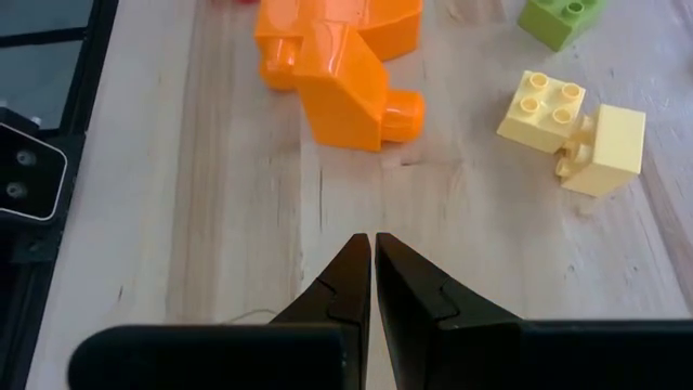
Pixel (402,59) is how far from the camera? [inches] It's roughly 8.7 in from the lens.
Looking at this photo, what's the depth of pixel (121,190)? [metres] It's 0.208 m away.
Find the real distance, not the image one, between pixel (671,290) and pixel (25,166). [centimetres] Estimated: 32.3 cm.
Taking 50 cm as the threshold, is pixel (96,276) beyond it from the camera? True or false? false
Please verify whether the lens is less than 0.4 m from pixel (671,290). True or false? true
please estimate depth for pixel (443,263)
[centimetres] Looks like 17.5 cm.
